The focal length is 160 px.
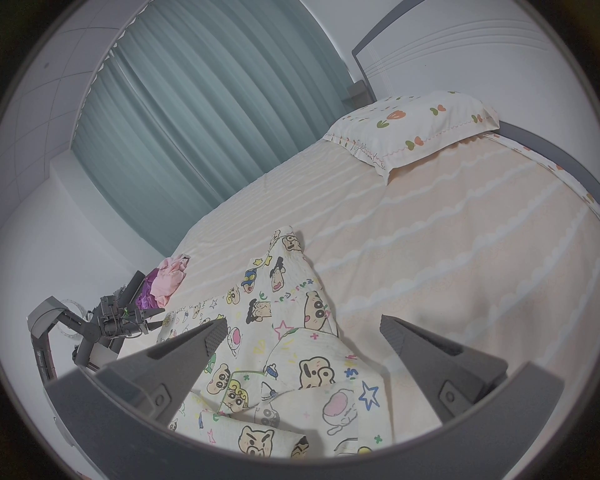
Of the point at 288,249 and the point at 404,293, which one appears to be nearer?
the point at 404,293

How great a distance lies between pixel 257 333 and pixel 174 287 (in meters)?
0.579

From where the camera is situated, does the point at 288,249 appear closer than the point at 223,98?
Yes

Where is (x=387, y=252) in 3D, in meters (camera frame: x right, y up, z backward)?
(0.119, -0.017, -0.203)

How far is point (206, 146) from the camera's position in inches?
48.99

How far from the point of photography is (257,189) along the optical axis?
89.4 centimetres

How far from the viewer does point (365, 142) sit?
0.370 metres

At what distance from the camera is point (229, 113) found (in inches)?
42.70

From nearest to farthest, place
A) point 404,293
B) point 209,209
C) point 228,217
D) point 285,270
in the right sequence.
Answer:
point 404,293 < point 285,270 < point 228,217 < point 209,209

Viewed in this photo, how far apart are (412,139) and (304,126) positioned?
3.977 feet

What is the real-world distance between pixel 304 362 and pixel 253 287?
0.582 feet

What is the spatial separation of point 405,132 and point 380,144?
2.56 inches

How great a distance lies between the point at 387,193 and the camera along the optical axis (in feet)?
0.912

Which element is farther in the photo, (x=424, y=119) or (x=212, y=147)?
(x=212, y=147)

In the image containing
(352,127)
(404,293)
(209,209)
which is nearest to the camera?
(404,293)

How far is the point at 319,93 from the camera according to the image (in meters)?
1.050

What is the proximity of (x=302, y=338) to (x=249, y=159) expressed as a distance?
1.533 m

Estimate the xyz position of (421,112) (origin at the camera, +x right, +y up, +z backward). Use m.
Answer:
(0.285, 0.299, -0.257)

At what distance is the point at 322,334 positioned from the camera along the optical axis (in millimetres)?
162

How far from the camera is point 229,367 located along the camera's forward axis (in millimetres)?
201

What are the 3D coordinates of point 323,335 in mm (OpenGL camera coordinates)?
(26, -104, -161)

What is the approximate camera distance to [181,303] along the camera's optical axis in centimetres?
44.9

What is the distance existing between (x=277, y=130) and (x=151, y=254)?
2.558 meters
